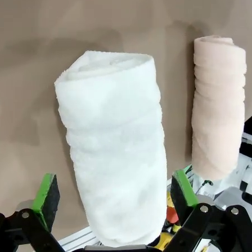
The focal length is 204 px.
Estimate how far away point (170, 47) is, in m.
0.246
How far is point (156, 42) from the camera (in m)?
0.231
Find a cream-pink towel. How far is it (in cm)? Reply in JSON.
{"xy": [219, 106], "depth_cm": 24.5}
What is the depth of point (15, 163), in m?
0.178
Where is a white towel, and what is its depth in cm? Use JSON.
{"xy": [114, 167], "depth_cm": 16.0}
